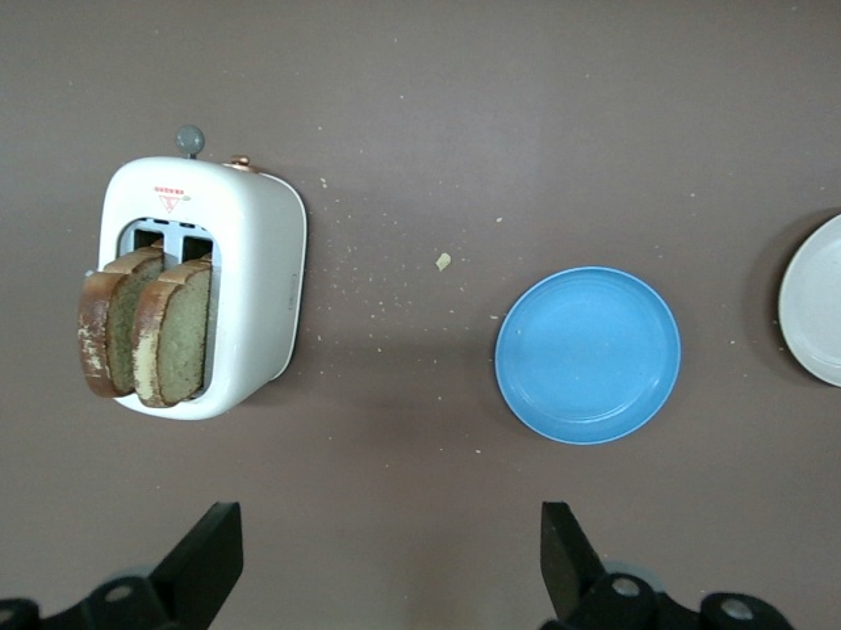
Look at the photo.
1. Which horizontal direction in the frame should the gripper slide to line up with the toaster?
left
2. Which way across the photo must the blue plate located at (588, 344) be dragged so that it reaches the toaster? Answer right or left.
left
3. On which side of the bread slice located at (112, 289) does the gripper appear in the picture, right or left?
right
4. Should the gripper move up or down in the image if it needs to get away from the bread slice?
down
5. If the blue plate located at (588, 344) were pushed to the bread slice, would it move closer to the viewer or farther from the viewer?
closer
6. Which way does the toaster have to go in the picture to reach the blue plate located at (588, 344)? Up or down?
down
